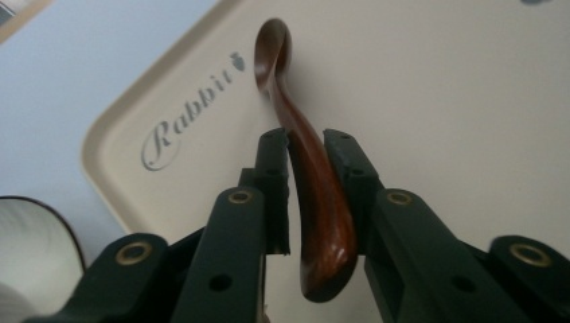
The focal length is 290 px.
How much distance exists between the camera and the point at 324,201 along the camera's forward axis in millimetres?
83

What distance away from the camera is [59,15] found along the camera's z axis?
311 mm

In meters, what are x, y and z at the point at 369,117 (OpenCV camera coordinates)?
(0.048, -0.025, 0.166)

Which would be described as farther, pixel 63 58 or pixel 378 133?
pixel 63 58

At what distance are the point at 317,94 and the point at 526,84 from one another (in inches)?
4.34

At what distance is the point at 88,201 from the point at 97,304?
178 mm

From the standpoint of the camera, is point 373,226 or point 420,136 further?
point 420,136

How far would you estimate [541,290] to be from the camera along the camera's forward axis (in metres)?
0.051

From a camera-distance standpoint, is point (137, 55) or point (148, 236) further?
point (137, 55)

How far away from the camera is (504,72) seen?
15.7cm

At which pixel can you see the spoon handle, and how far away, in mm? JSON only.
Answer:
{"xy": [316, 182], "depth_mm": 88}

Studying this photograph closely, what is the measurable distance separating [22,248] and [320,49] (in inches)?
8.93

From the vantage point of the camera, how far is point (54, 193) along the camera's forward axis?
0.205 metres

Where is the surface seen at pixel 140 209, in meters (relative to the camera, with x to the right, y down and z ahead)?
(-0.089, 0.029, 0.179)

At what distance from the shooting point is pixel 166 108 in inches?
8.22

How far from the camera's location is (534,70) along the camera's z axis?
0.154 metres

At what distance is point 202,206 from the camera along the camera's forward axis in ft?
0.554

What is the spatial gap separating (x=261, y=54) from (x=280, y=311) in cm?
14.5
